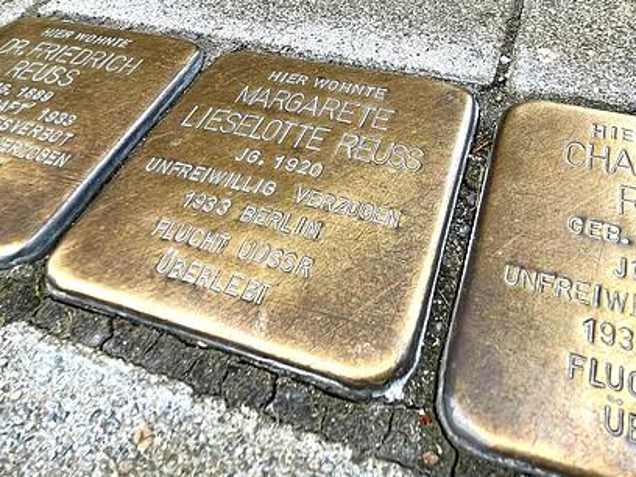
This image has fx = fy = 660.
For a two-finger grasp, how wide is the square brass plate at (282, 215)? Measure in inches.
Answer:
3.4 inches.
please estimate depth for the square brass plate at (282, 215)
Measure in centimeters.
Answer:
17.0 centimeters.
